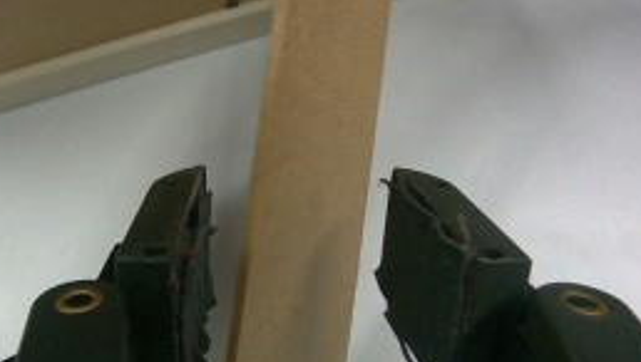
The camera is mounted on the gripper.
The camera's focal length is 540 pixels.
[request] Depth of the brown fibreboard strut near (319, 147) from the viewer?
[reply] 9.7 cm
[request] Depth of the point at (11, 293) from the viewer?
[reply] 16.6 cm
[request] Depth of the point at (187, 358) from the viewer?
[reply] 7.8 cm
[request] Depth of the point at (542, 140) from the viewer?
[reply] 20.5 cm
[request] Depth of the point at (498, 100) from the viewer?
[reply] 21.4 cm
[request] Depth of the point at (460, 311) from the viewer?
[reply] 7.6 cm
